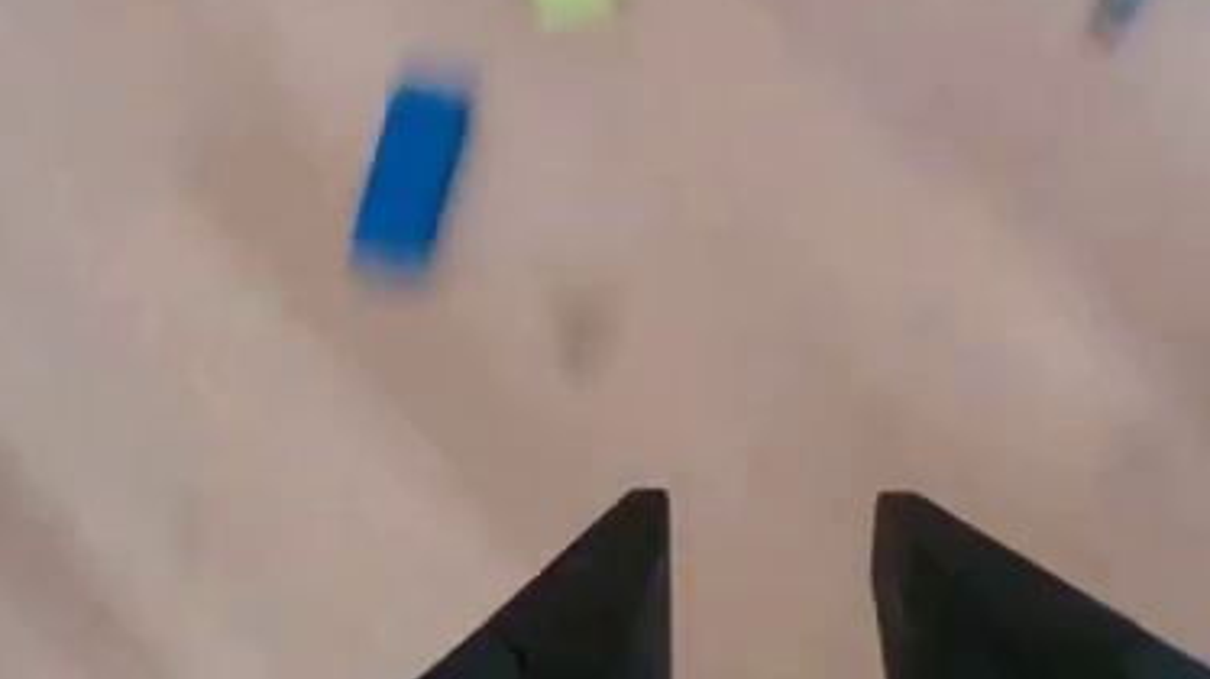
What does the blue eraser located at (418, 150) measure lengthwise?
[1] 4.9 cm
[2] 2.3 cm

1

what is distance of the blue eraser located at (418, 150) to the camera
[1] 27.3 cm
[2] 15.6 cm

1

